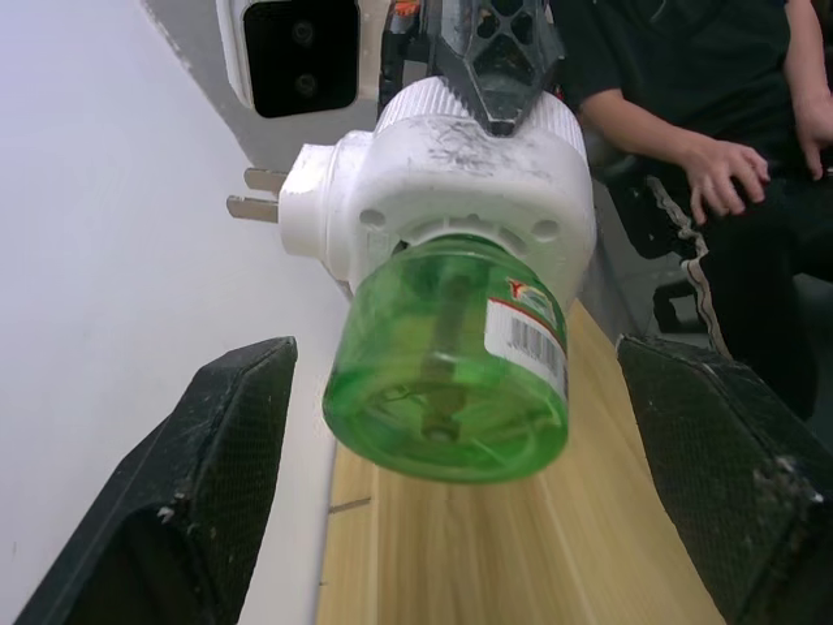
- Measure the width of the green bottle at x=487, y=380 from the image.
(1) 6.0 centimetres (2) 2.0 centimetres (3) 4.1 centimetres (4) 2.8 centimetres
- (3) 4.1 centimetres
